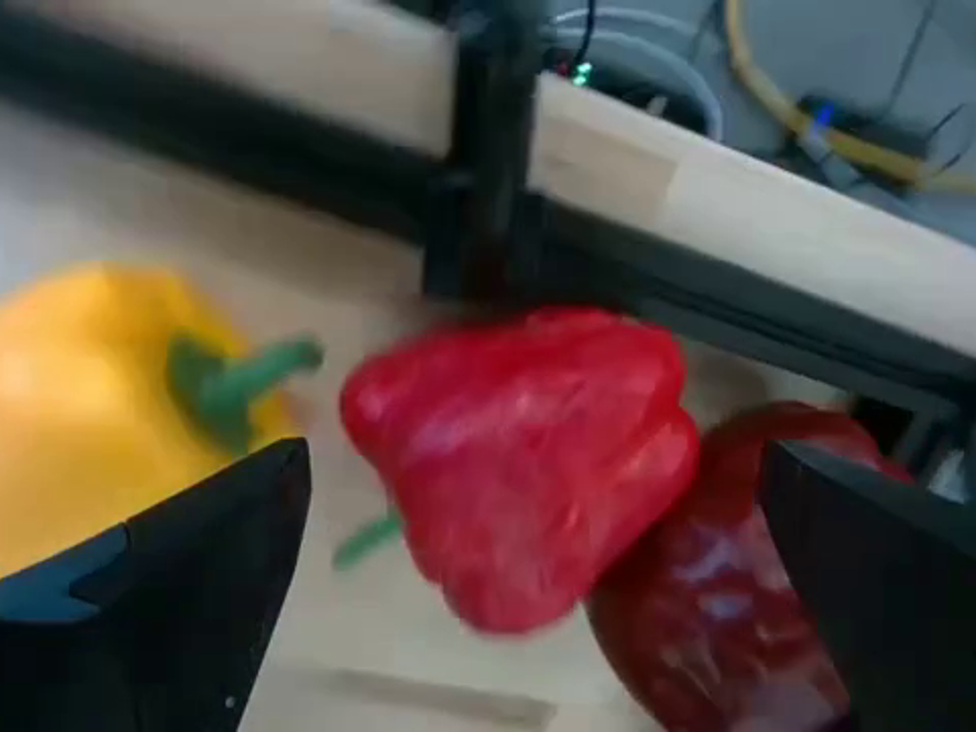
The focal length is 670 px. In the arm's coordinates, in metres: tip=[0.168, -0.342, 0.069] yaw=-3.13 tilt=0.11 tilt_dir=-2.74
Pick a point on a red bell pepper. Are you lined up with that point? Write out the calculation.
Red bell pepper: at (523, 478)
Where the gripper would land: (523, 414)
Error right in the image: about 0.000 m
Error up in the image: about -0.013 m
Image right, in the arm's axes = (cos(yaw), sin(yaw)) = (cos(-3.13), sin(-3.13)) = (-1.000, -0.012)
Image up, in the arm's axes = (-sin(yaw), cos(yaw)) = (0.012, -1.000)
Move = error right * image right + error up * image up = 0.000 * (-1.000, -0.012) + (-0.013) * (0.012, -1.000) = (0.000, 0.013) m
Goal = tip + move = (0.168, -0.342) + (0.000, 0.013) = (0.168, -0.329) m
Length of the move = sqrt(0.000^2 + 0.013^2) = 0.013 m
Lined up (within 0.02 m)? 0.013 < 0.02, so yes
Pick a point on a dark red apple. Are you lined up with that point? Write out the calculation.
Dark red apple: at (735, 580)
Where the gripper would land: (523, 414)
Error right in the image: about 0.054 m
Error up in the image: about -0.049 m
Image right, in the arm's axes = (cos(yaw), sin(yaw)) = (cos(-3.13), sin(-3.13)) = (-1.000, -0.012)
Image up, in the arm's axes = (-sin(yaw), cos(yaw)) = (0.012, -1.000)
Move = error right * image right + error up * image up = 0.054 * (-1.000, -0.012) + (-0.049) * (0.012, -1.000) = (-0.055, 0.048) m
Goal = tip + move = (0.168, -0.342) + (-0.055, 0.048) = (0.113, -0.294) m
Length of the move = sqrt((-0.055)^2 + 0.048^2) = 0.073 m
Lined up (within 0.02 m)? 0.073 >= 0.02, so no
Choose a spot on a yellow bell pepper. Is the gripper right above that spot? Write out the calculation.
Yellow bell pepper: at (35, 458)
Where the gripper would land: (523, 414)
Error right in the image: about -0.092 m
Error up in the image: about -0.003 m
Image right, in the arm's axes = (cos(yaw), sin(yaw)) = (cos(-3.13), sin(-3.13)) = (-1.000, -0.012)
Image up, in the arm's axes = (-sin(yaw), cos(yaw)) = (0.012, -1.000)
Move = error right * image right + error up * image up = -0.092 * (-1.000, -0.012) + (-0.003) * (0.012, -1.000) = (0.092, 0.004) m
Goal = tip + move = (0.168, -0.342) + (0.092, 0.004) = (0.260, -0.338) m
Length of the move = sqrt(0.092^2 + 0.004^2) = 0.092 m
Lined up (within 0.02 m)? 0.092 >= 0.02, so no
